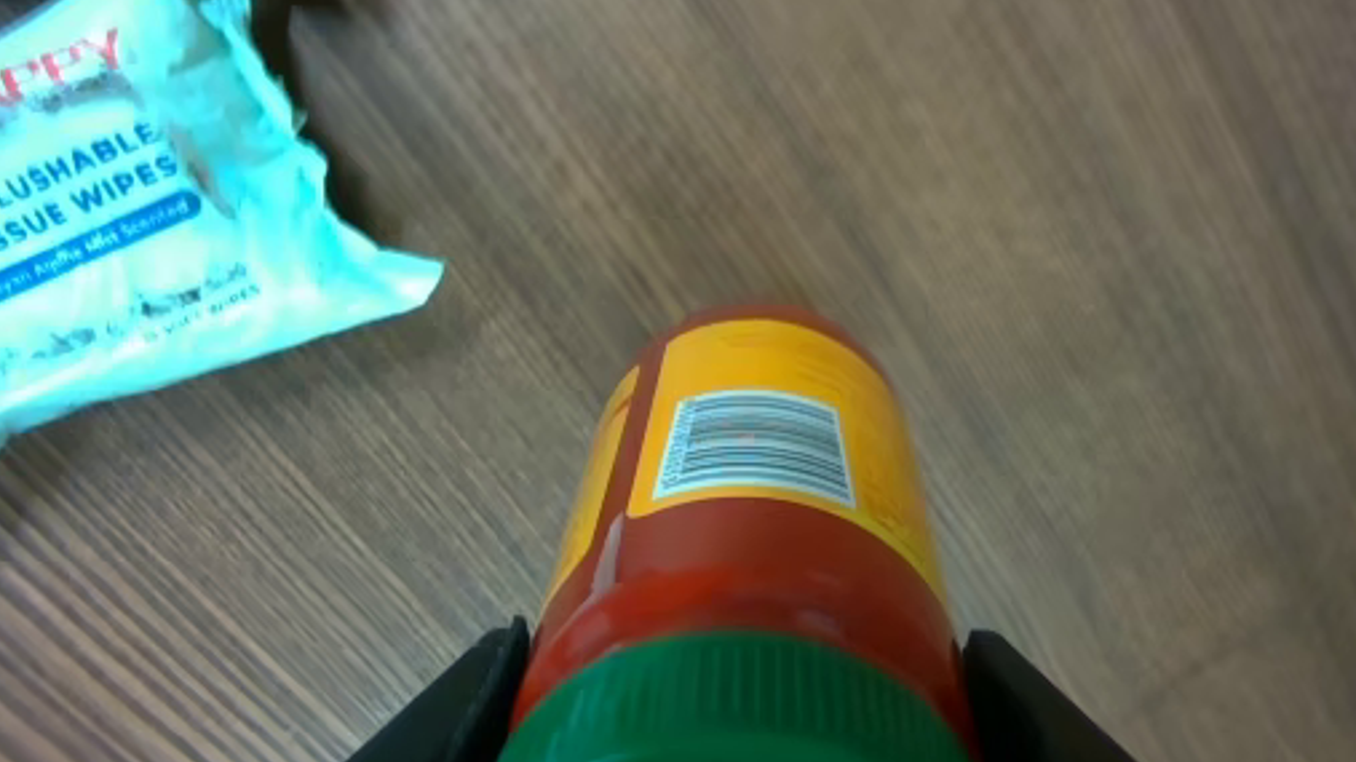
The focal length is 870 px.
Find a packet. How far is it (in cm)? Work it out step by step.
Position in the image: (132, 252)
Endpoints: (2, 36), (162, 386)
Apparent size = sqrt((162 - 2)^2 + (386 - 36)^2) = 385 px
Physical size: about 6.4 cm
Depth = focal length * physical size / apparent size = 870 * 6.4 / 385 = 14.5 cm
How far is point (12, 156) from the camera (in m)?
0.14
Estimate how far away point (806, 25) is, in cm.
19.9
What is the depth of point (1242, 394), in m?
0.24
